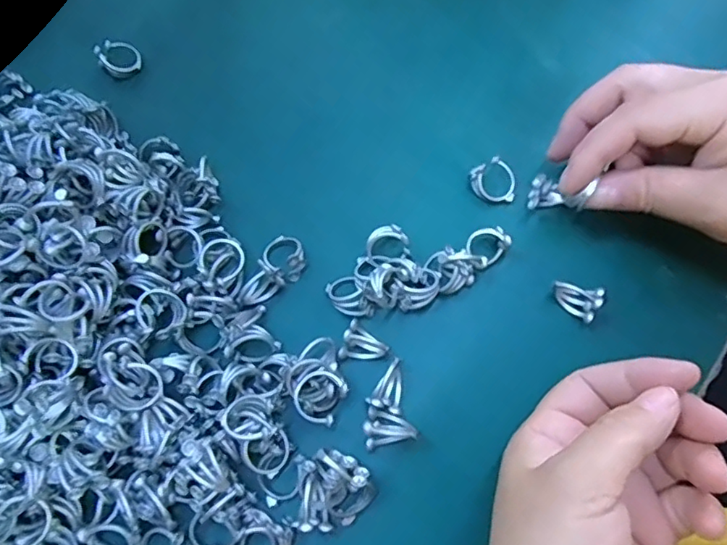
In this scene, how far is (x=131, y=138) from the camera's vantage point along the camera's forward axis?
1.017 feet

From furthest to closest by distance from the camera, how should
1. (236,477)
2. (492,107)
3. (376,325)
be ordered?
(492,107)
(376,325)
(236,477)

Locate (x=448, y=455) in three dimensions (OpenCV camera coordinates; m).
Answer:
(0.039, 0.085, 0.259)

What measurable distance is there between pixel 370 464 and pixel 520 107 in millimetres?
210

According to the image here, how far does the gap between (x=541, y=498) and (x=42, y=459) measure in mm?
195

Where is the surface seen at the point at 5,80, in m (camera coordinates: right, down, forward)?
(-0.203, -0.109, 0.317)

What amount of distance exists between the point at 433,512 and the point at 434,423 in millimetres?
39

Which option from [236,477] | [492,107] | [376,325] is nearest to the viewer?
[236,477]

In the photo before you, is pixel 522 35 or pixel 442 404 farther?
pixel 522 35

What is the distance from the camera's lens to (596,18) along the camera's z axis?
33.3cm

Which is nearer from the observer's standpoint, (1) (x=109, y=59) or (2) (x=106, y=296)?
(2) (x=106, y=296)

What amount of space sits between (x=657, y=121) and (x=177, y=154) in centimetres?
23.8

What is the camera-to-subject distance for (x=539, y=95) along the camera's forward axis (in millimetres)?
319

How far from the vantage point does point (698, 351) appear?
0.876 ft

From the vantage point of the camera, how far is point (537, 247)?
0.286 meters

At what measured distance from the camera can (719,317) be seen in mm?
270

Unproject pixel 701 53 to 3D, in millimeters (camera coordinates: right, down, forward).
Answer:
(200, -129, 331)

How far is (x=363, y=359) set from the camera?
26.9cm

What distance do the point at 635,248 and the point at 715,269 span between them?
38 millimetres

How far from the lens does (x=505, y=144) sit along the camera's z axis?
310 millimetres

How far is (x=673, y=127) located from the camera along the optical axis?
231 millimetres

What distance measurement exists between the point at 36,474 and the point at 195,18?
0.265 meters
